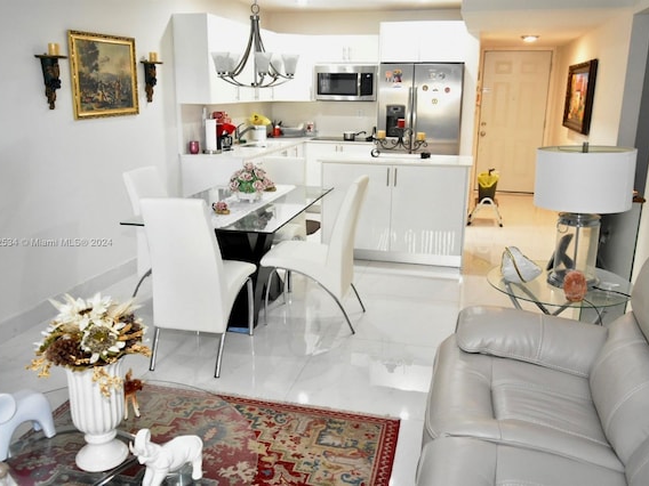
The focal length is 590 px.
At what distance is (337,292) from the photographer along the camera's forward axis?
3722 mm

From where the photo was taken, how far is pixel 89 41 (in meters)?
4.27

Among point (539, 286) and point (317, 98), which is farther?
point (317, 98)

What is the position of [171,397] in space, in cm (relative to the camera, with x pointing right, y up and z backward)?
(-59, -59, -227)

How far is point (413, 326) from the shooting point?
12.9 ft

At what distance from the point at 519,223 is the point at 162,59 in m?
4.36

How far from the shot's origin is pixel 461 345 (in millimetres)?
2478

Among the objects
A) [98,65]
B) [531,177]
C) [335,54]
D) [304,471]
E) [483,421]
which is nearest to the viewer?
[483,421]

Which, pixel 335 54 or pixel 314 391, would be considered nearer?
pixel 314 391

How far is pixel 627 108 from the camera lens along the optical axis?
15.7ft

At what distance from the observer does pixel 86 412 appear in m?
1.86

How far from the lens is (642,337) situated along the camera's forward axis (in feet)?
7.14

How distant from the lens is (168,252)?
3098 mm

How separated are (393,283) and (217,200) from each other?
1.59 metres

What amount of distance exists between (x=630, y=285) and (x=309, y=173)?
5.00 metres

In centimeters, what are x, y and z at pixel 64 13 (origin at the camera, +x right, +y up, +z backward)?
(-176, 156, -403)

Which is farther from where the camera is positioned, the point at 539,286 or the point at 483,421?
the point at 539,286

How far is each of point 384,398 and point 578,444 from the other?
1308 millimetres

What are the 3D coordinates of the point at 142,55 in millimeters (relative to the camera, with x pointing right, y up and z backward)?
(-1539, 1587, -5003)

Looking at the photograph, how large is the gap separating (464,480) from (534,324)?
104 cm

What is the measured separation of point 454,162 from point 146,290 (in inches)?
109

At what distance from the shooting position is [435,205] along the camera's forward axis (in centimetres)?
509

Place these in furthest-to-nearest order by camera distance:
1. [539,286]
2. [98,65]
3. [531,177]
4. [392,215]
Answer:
1. [531,177]
2. [392,215]
3. [98,65]
4. [539,286]
